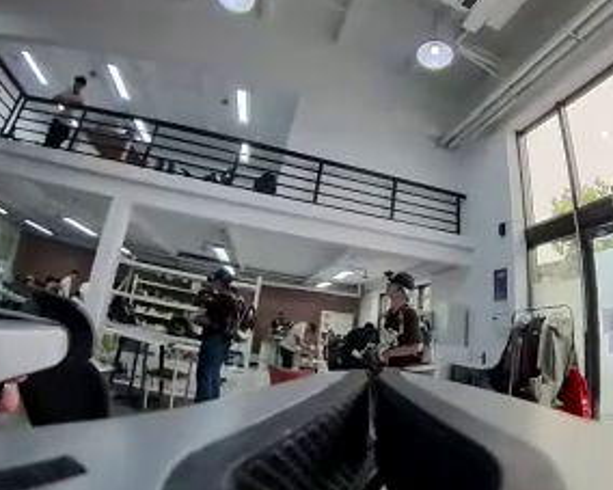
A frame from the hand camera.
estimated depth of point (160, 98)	7.7 meters
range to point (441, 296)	5.7 meters
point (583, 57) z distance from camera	2.8 meters
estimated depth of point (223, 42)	5.7 meters
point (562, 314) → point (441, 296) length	2.7 meters
